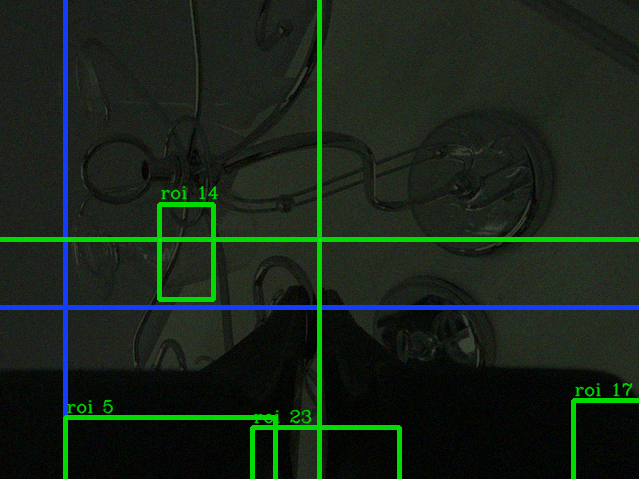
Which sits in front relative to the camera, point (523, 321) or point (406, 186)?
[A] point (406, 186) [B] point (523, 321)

[B] point (523, 321)

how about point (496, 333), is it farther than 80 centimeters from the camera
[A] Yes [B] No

[B] No

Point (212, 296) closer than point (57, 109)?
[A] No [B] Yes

[A] No

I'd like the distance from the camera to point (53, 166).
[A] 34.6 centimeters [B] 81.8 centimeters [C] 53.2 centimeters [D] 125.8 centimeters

[C] 53.2 centimeters

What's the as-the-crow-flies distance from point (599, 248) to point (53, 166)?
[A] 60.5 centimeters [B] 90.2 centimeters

[A] 60.5 centimeters

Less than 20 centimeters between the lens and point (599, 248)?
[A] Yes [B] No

[B] No

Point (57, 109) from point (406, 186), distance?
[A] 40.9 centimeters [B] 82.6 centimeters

[A] 40.9 centimeters

